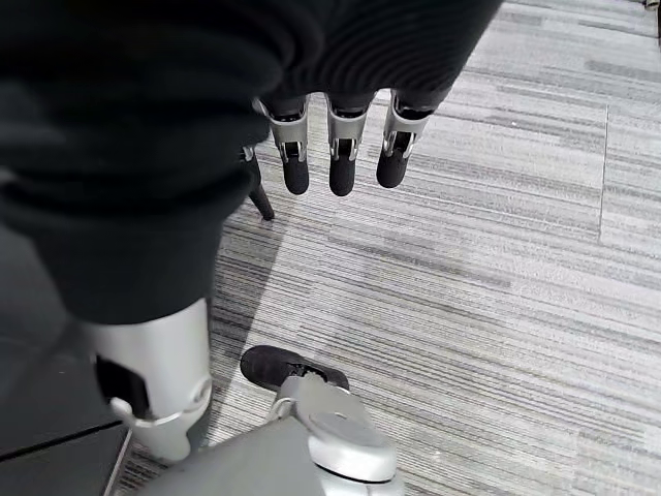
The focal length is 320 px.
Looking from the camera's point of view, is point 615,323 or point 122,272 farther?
point 615,323

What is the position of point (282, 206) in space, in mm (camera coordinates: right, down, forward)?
(-64, -114, 640)

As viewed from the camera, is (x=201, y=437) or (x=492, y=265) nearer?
(x=201, y=437)

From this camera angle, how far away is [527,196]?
0.599m

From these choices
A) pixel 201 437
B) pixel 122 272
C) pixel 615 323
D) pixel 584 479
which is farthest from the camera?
pixel 615 323

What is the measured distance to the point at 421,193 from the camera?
62.0 centimetres

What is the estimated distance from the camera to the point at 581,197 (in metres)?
0.589

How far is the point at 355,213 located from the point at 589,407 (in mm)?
484

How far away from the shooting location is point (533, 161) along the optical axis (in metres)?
0.616

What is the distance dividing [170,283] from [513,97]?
31.47 inches

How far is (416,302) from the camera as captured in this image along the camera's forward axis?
0.567 meters

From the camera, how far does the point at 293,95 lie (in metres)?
0.082

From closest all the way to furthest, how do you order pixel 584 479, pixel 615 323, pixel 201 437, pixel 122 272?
pixel 122 272 < pixel 201 437 < pixel 584 479 < pixel 615 323

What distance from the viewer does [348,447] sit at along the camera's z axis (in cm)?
23.6

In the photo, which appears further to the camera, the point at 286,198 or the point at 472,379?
the point at 286,198

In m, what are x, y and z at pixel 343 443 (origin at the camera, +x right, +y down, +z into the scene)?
(0.021, 0.131, 0.238)

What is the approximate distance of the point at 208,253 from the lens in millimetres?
73

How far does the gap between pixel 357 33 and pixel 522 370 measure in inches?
23.66

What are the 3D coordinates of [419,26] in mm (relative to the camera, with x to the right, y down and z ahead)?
(21, -47, 65)

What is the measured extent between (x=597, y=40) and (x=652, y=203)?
0.371 meters

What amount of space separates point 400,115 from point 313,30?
0.239 ft

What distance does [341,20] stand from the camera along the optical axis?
2.39 inches

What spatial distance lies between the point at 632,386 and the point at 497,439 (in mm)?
229
